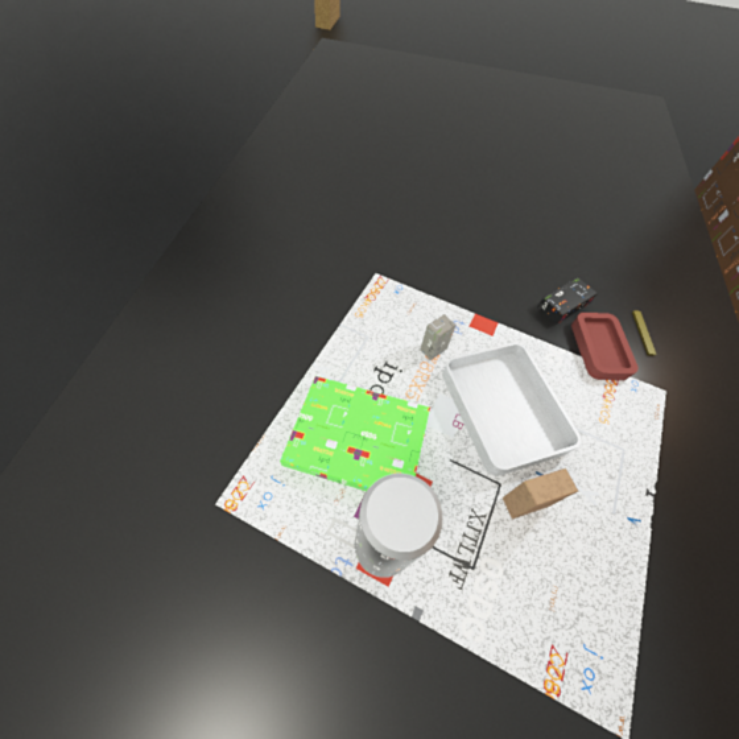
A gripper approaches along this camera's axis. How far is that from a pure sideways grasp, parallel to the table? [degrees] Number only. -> 58
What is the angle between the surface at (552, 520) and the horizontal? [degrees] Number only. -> 0
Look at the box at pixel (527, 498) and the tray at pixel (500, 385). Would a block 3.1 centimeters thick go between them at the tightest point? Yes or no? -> No.
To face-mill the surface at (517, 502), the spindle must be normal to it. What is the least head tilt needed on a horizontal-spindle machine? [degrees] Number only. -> 0
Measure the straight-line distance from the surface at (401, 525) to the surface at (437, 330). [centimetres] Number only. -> 24.0
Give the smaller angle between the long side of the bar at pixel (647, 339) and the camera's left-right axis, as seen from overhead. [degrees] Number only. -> 86
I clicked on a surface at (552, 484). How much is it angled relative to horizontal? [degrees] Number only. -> 0
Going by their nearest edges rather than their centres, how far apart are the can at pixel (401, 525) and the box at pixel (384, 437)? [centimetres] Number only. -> 1.5
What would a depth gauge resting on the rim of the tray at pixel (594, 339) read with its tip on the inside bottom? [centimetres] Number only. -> 0.8
